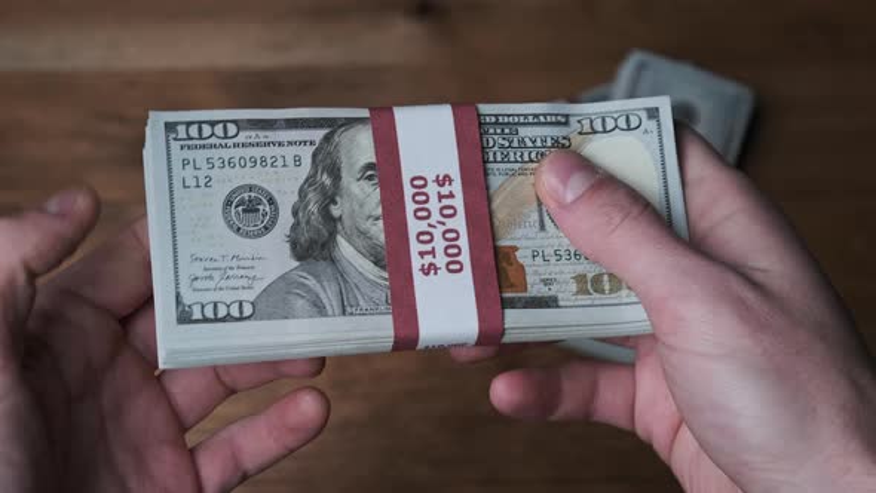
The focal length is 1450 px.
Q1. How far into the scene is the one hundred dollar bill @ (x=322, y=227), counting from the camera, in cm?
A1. I'd say 42.7 cm.

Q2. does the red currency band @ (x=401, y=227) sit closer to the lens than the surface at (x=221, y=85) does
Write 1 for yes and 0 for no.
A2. 1

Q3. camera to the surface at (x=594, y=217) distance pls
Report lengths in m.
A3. It's 0.406 m away.

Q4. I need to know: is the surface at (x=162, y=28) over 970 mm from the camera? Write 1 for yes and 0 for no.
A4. 0

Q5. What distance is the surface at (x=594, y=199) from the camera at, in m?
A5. I'd estimate 0.407 m.

